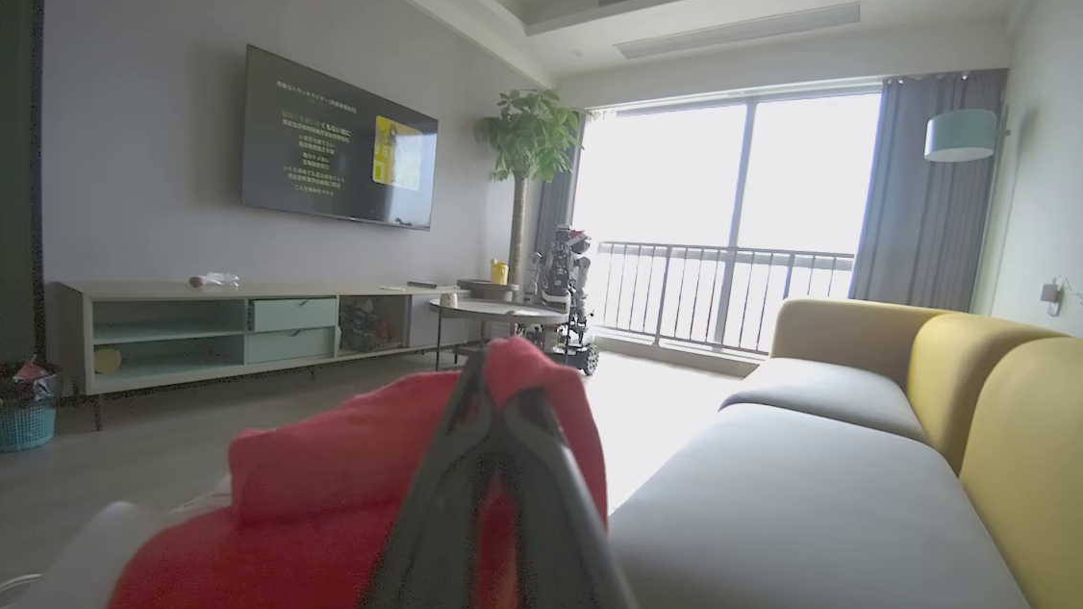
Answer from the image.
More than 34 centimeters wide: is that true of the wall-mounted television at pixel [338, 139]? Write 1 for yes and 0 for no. 1
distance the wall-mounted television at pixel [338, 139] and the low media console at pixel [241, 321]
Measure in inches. Somewhere around 46.1 inches.
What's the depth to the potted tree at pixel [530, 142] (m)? Its depth is about 3.508 meters.
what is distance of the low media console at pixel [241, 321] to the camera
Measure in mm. The camera is 2030 millimeters from the low media console at pixel [241, 321].
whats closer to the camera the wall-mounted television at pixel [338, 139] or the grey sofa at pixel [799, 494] The grey sofa is in front.
